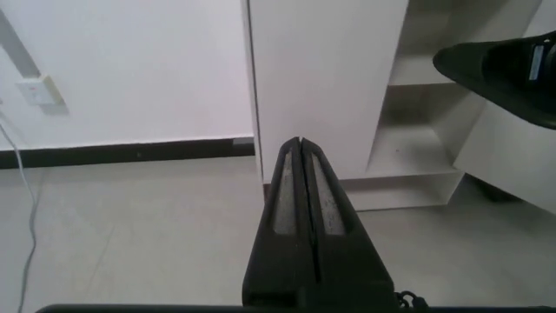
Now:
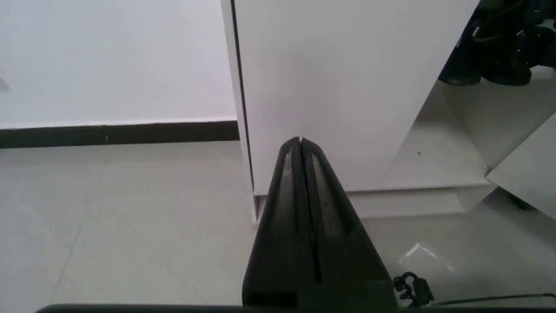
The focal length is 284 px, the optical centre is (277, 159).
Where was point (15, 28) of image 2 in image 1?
[86, 67]
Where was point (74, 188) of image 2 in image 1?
[112, 195]
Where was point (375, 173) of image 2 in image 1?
[360, 160]
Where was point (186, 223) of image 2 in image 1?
[207, 218]
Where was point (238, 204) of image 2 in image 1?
[251, 203]
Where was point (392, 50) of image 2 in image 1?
[357, 58]
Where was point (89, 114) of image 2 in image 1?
[128, 134]
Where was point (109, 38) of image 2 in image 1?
[153, 72]
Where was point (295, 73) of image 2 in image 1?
[295, 76]
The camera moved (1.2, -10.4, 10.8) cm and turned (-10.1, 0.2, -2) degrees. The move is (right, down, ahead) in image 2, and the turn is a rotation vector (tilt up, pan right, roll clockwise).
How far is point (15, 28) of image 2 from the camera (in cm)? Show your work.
Match in image 1: (86, 67)
Lens distortion: small
Without the rotation = (86, 67) rotated by (10.1, -0.2, 2) degrees = (74, 0)
Shift in x = 74 - 15 = 59 px
Pixels from centre = 74 - 277 = -203 px
Depth = (focal length * move right - pixels from centre * move ahead) / shift = (284 * 1.2 - (-203) * 10.8) / 59 = (340.8 - (-2192.4)) / 59 = 2533.2 / 59 = 42.9 cm
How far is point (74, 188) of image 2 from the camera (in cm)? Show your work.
Match in image 1: (112, 195)
Lens distortion: small
Without the rotation = (112, 195) rotated by (10.1, -0.2, 2) degrees = (111, 139)
Shift in y = 139 - 188 = -49 px
Pixels from centre = 139 - 159 = -20 px
Depth = (focal length * move down - pixels from centre * move ahead) / shift = (284 * (-10.4) - (-20) * 10.8) / (-49) = (-2953.6 - (-216)) / (-49) = -2737.6 / (-49) = 55.9 cm
